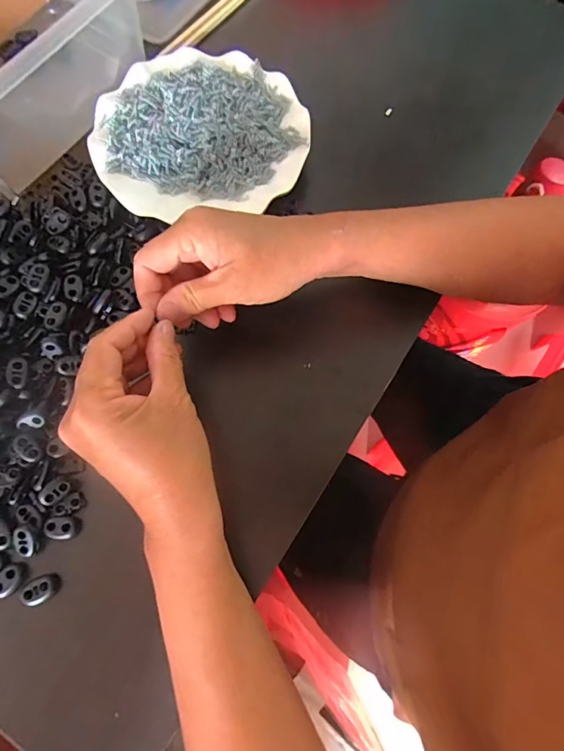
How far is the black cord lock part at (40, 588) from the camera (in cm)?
28.3
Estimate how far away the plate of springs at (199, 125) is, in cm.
38.2
